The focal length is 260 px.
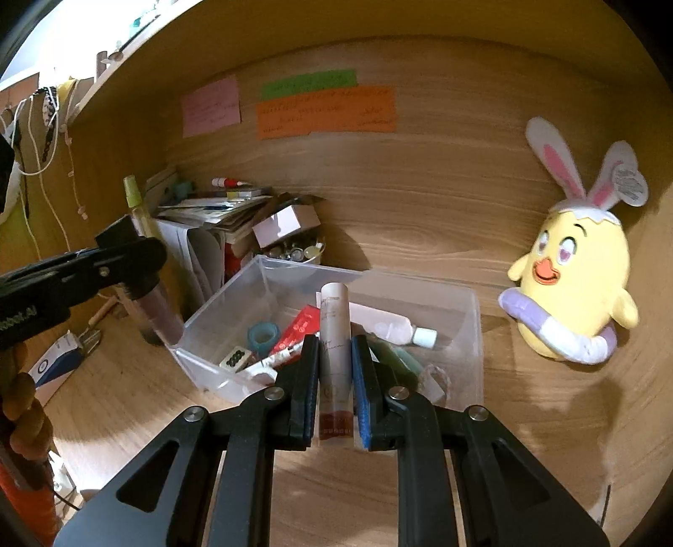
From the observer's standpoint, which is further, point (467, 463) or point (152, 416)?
point (152, 416)

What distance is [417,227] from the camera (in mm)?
349

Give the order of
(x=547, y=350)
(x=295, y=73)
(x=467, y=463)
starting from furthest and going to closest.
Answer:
(x=295, y=73) > (x=547, y=350) > (x=467, y=463)

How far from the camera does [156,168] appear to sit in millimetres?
416

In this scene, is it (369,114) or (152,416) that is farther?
(369,114)

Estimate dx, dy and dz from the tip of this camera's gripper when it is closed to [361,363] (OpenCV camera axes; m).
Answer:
(0.010, -0.004, -0.032)

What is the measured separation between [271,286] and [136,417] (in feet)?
0.809

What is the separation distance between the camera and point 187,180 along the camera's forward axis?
1.448 feet

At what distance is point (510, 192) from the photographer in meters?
0.267

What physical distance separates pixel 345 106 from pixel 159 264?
29.7 cm

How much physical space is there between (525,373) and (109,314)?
656 millimetres

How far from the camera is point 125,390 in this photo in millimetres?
231

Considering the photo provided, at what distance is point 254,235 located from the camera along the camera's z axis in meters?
0.374

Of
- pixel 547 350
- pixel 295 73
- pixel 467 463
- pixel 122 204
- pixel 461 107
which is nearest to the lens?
pixel 467 463

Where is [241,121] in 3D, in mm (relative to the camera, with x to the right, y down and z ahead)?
(-145, -252, 342)

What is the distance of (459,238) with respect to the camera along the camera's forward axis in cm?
33.2

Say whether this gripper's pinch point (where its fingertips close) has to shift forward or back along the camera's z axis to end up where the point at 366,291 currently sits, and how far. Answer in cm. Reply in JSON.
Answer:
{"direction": "forward", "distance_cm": 15.2}

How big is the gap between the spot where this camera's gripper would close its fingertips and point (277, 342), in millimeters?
162

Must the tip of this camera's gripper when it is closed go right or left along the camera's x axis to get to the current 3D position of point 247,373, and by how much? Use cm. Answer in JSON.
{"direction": "left", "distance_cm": 8.1}

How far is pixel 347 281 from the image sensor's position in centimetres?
28.4

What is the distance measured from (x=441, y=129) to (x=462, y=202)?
0.100 meters

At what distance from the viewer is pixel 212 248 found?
33.0 cm

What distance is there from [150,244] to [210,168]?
371 millimetres

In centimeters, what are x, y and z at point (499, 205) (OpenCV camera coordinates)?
(22.2, -9.7, 28.3)

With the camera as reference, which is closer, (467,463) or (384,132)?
(467,463)

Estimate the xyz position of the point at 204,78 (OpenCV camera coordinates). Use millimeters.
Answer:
(-220, -346, 308)
